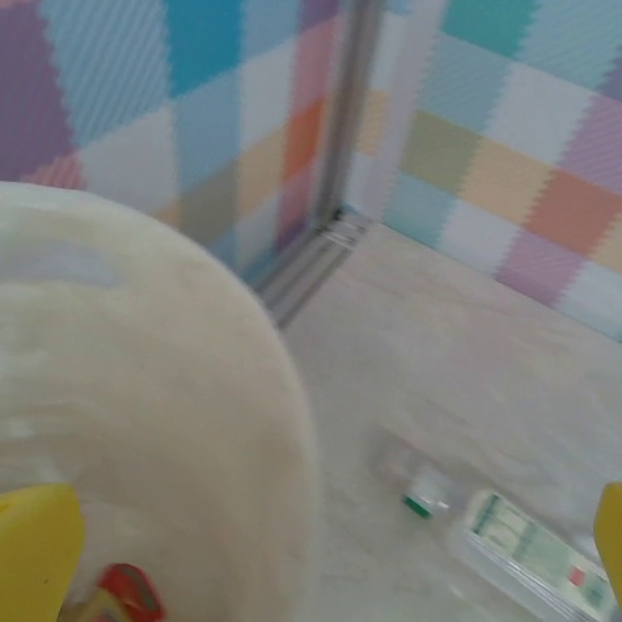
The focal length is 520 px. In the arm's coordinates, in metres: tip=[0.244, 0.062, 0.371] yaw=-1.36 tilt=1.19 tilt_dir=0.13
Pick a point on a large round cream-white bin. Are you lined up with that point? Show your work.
Large round cream-white bin: at (119, 393)
Going straight down, the gripper lands at: (293, 603)
Offset right in the image ≈ -0.100 m
Offset up in the image ≈ 0.141 m
Image right, in the arm's axes = (cos(yaw), sin(yaw)) = (cos(-1.36), sin(-1.36)) = (0.209, -0.978)
Image up, in the arm's axes = (-sin(yaw), cos(yaw)) = (0.978, 0.209)
Move = offset right · image right + offset up · image up = -0.100 · (0.209, -0.978) + 0.141 · (0.978, 0.209) = (0.117, 0.127) m
Target = tip + move = (0.244, 0.062) + (0.117, 0.127) = (0.361, 0.189) m
Distance to move = √(0.117² + 0.127²) = 0.173 m
Lined up (within 0.02 m)? 0.173 ≥ 0.02, so no
